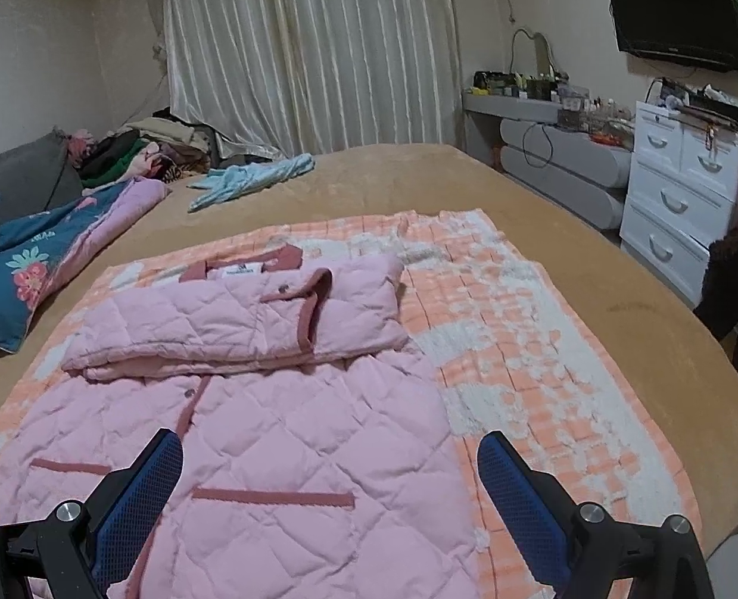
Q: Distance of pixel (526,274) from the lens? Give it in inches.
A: 22 in
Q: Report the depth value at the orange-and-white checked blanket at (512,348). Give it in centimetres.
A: 43 cm
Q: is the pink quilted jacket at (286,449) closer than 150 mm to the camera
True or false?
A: False
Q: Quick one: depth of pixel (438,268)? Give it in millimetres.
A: 608 mm
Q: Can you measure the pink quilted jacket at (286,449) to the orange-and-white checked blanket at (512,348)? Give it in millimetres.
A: 293 mm
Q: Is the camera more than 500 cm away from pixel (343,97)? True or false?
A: False
